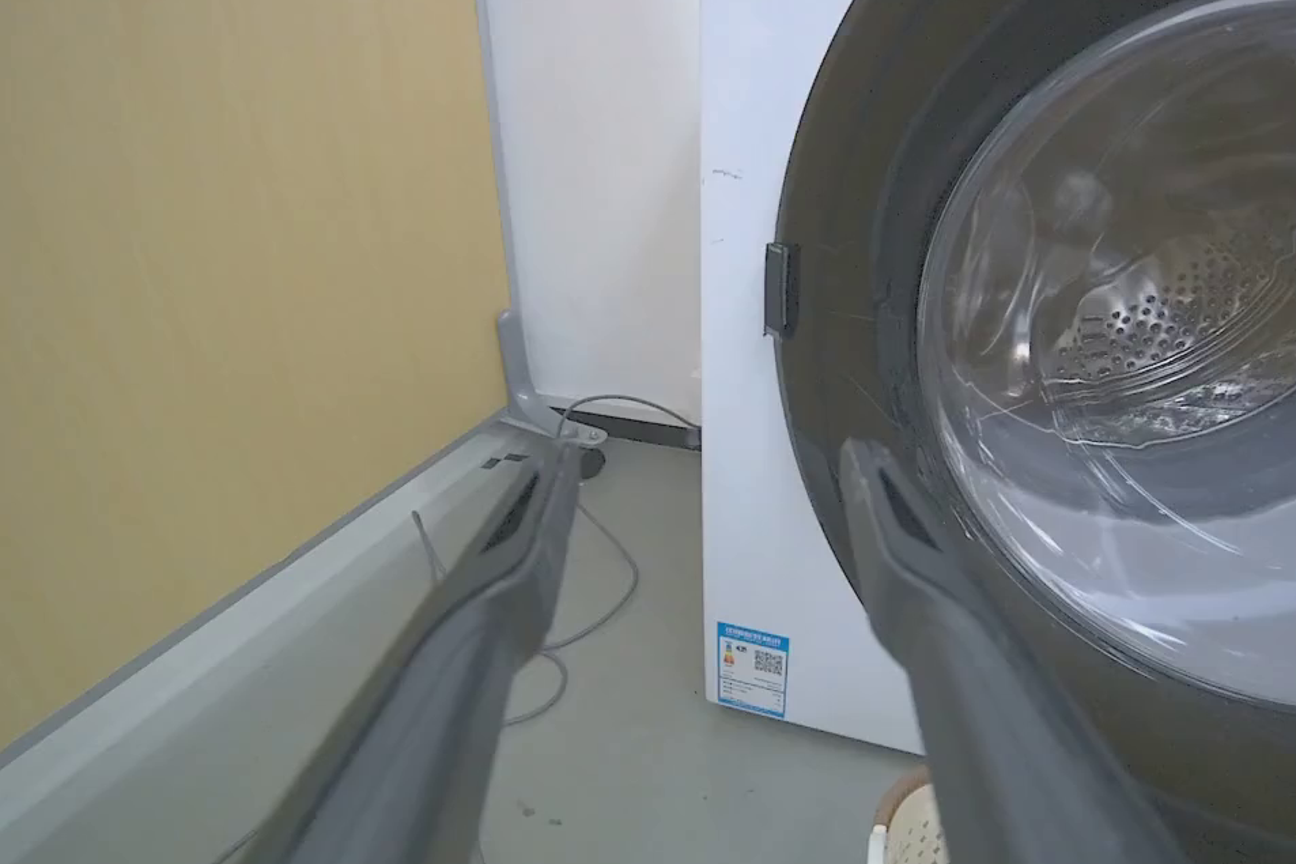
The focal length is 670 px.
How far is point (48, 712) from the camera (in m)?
0.593
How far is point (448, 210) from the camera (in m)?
0.984
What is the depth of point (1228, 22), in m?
0.320
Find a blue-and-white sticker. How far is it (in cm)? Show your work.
Pixel: (749, 651)
Edges: (716, 667), (786, 672)
Apparent span = sqrt((786 - 716)^2 + (672 - 667)^2) = 70 px
Real span: about 6.8 cm
Depth = focal length * real span / apparent span = 670 * 6.8 / 70 = 65.1 cm
